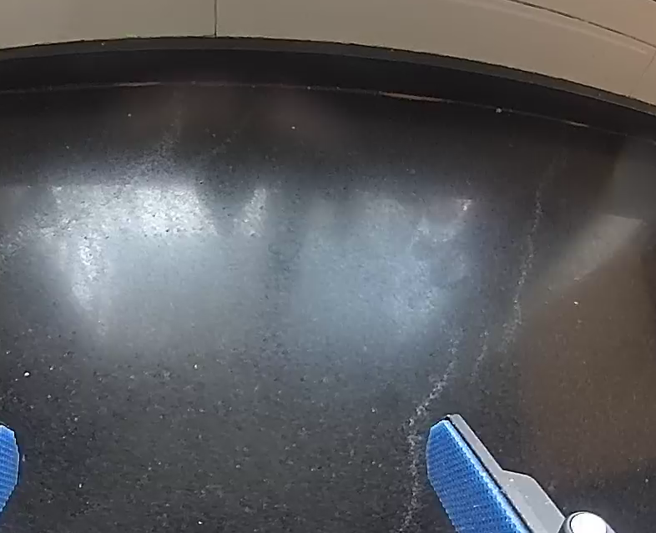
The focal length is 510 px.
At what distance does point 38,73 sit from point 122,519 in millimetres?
377

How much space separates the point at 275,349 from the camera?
0.313 metres

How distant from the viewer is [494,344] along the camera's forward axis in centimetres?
34.3

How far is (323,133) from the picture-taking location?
16.21 inches

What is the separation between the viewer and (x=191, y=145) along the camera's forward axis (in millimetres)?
382

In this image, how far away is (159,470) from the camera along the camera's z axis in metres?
0.263

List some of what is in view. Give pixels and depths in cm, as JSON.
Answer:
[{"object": "dark speckled stone countertop", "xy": [214, 322], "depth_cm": 31.5}]

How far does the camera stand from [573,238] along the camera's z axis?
40.7 centimetres

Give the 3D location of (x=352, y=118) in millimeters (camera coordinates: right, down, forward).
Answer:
(24, -125, 426)

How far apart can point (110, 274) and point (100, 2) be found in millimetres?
230

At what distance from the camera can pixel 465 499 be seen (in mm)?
98

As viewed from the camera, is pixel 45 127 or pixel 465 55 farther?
pixel 465 55

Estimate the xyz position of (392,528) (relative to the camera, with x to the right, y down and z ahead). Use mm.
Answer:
(44, 151, 272)

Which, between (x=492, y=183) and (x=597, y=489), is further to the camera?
(x=492, y=183)

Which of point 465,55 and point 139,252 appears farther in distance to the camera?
point 465,55

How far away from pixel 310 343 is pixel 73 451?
0.160m

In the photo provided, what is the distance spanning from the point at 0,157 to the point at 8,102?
71 mm

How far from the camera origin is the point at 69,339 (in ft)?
0.950
